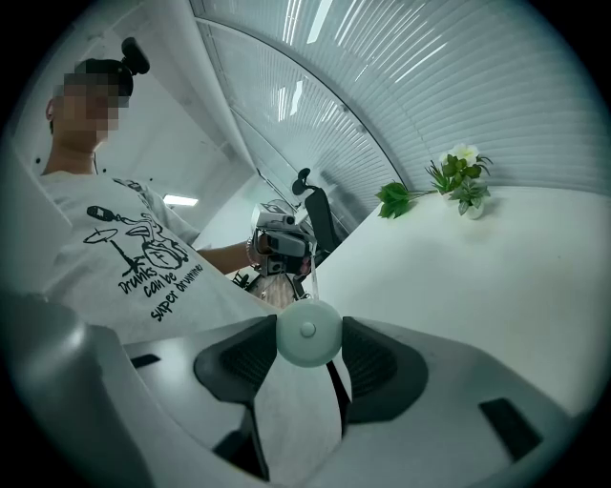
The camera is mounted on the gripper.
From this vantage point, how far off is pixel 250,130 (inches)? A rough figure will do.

The depth is 56 in.

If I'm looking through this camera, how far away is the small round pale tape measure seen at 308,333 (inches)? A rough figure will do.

About 3 in.

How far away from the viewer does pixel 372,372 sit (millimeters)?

It's roughly 54 mm from the lens.

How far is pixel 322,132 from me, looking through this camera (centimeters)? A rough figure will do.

Approximately 68 cm.

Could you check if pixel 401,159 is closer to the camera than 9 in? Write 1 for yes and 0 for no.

0

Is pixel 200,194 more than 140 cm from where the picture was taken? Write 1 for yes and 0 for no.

1

